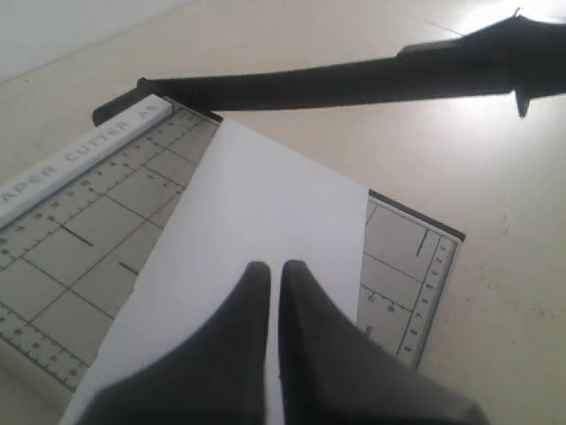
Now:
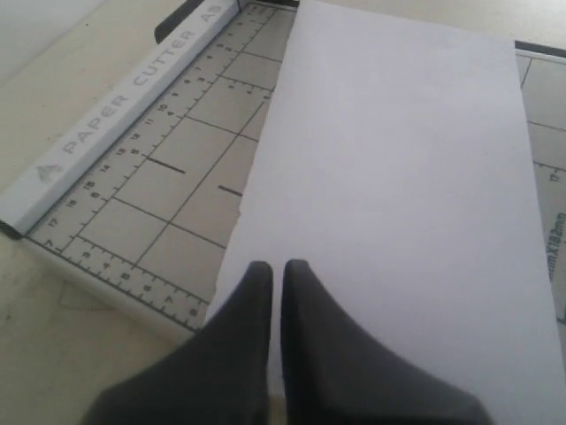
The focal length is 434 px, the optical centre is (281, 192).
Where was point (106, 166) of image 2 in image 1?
[21, 228]
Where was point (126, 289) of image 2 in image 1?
[17, 344]
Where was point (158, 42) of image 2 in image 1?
[96, 125]
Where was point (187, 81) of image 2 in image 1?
[112, 164]
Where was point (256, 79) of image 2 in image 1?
[173, 175]
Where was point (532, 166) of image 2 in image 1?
[359, 286]
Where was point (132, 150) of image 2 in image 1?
[48, 217]
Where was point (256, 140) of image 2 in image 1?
[161, 227]
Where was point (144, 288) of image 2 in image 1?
[33, 345]
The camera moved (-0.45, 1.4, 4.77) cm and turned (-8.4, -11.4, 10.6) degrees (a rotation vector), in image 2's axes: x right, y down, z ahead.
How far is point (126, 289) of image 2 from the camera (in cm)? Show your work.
Match in image 1: (17, 344)
Lens distortion: small
Corrected for the turn = (17, 344) rotated by (8.4, 11.4, -10.6) degrees = (154, 298)
Parallax in x = 154 − 126 = 28 px
Pixels from centre = 154 − 281 = -127 px
Depth = (focal length × move right − pixels from centre × move ahead) ÷ parallax = (434 × (-0.45) − (-127) × 4.77) ÷ 28 = (-195.3 − (-605.79)) ÷ 28 = 410.49 ÷ 28 = 14.7 cm
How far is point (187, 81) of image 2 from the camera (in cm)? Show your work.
Match in image 1: (112, 164)
Lens distortion: small
Corrected for the turn = (112, 164) rotated by (8.4, 11.4, -10.6) degrees = (196, 125)
Parallax in y = 125 − 81 = 44 px
Pixels from centre = 125 − 192 = -67 px
Depth = (focal length × move down − pixels from centre × move ahead) ÷ parallax = (434 × 1.4 − (-67) × 4.77) ÷ 44 = (607.6 − (-319.59)) ÷ 44 = 927.19 ÷ 44 = 21.1 cm
